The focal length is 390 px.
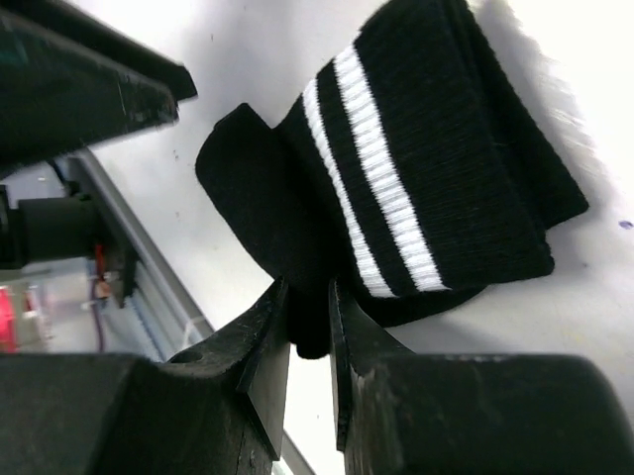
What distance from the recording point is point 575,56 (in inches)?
3.66

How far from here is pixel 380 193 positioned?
0.358ft

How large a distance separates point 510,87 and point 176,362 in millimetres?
96

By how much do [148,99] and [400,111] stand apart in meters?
0.097

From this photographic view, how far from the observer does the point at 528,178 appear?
92 mm

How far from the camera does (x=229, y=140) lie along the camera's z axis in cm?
14.5

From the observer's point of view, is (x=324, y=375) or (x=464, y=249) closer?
(x=464, y=249)

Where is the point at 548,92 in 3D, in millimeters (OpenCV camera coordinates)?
(57, -36, 98)

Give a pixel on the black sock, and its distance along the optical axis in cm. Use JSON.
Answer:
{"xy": [446, 167], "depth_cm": 9.5}

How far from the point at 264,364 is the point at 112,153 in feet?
1.148

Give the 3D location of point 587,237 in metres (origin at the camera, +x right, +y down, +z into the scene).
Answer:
(0.065, 0.001, 0.096)

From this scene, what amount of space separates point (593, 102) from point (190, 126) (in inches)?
8.46

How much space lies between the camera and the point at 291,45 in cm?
16.5

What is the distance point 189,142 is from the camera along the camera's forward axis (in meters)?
0.246

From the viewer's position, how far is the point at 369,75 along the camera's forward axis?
103mm

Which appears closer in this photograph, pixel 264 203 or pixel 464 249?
pixel 464 249

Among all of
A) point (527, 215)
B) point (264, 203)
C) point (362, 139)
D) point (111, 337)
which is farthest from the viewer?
point (111, 337)

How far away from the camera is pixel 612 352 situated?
0.095 meters
